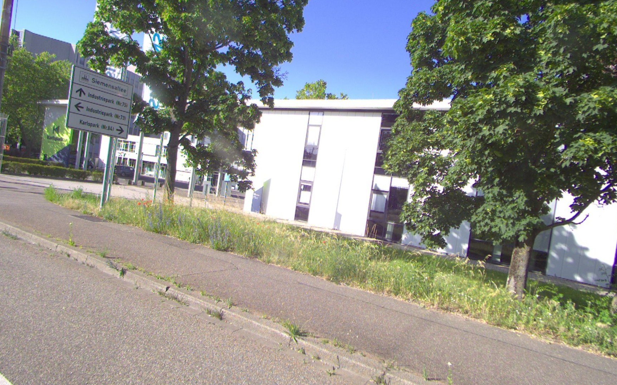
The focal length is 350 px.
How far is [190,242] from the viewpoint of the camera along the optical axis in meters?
8.26

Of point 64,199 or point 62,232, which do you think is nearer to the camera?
point 62,232

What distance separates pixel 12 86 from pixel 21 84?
3.23m

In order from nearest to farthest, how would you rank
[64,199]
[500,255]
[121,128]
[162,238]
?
[162,238]
[121,128]
[64,199]
[500,255]

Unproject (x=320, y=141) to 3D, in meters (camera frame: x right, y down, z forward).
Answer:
(0.82, -3.39, 24.23)

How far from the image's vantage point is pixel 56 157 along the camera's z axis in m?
44.9

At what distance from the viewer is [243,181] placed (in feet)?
49.0

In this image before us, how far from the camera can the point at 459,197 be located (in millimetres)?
9710

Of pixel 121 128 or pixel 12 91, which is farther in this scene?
pixel 12 91

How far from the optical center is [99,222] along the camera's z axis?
9485 millimetres

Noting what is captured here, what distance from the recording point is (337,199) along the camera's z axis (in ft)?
76.5

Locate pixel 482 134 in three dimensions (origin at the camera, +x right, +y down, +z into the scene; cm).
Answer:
(253, -80, 511)

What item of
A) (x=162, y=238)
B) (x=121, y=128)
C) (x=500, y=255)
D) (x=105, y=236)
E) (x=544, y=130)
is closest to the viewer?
(x=544, y=130)

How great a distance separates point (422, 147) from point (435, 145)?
20.0 inches

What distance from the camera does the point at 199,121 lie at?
14.7m

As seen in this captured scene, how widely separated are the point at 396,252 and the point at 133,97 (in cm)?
1266

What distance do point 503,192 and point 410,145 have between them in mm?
3357

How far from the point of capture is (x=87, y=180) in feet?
104

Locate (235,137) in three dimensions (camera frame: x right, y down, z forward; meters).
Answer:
(-3.47, -2.51, 16.61)

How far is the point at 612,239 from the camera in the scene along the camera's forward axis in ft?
52.7

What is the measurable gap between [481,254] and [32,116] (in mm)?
65769

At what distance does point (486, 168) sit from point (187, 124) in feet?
39.7
